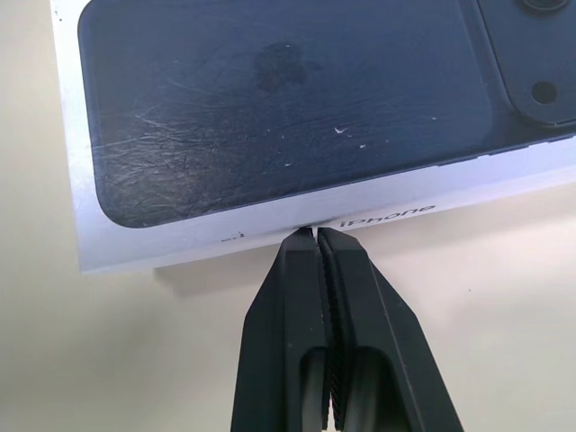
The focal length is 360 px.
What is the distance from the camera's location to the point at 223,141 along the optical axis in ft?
0.32

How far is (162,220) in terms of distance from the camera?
94 mm

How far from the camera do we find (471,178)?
3.60 inches

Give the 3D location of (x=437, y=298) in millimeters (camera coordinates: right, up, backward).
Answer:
(52, -28, -120)

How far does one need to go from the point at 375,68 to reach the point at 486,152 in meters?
0.04

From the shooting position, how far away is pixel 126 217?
9.5 centimetres

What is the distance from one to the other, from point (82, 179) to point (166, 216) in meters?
0.03

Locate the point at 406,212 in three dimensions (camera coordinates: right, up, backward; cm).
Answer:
(3.5, 0.1, -10.1)

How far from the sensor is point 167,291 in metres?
0.12

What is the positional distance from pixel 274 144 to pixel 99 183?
49 millimetres

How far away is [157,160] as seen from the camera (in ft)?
0.32

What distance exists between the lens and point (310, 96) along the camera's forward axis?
9.7 cm

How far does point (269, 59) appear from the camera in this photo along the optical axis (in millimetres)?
99

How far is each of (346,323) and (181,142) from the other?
0.214ft

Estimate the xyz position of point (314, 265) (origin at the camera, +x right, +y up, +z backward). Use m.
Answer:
(0.006, -0.010, -0.073)

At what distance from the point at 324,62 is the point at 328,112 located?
0.048ft

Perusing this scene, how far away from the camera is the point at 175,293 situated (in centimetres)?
11.8

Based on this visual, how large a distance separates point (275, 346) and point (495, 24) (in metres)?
0.11
